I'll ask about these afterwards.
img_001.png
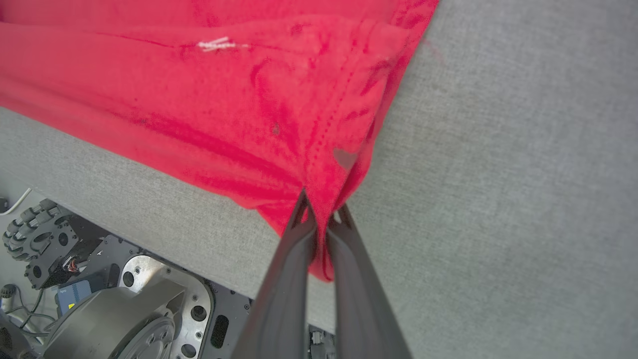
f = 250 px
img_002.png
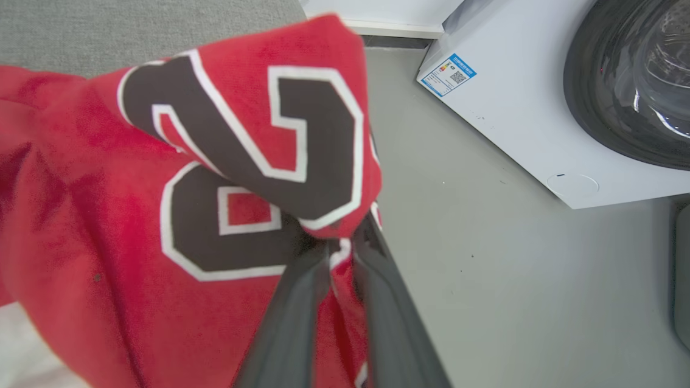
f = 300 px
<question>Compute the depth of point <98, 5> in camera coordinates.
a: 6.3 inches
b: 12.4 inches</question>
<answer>a</answer>
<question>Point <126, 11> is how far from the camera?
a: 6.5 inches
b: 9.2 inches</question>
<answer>a</answer>
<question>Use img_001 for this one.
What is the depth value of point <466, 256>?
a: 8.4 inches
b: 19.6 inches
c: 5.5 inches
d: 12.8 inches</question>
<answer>c</answer>
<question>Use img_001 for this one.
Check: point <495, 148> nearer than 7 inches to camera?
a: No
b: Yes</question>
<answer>b</answer>
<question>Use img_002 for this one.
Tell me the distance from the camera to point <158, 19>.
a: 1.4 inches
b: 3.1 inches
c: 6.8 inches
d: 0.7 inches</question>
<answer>c</answer>
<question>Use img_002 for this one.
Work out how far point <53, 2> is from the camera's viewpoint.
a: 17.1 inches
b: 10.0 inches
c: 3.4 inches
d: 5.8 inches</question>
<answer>d</answer>
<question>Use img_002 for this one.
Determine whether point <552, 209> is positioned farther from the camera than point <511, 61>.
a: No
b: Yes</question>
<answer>b</answer>
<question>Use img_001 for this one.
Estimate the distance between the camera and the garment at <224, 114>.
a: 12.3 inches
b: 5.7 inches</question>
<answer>b</answer>
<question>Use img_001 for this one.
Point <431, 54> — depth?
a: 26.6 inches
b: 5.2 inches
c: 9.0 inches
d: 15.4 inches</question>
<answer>b</answer>
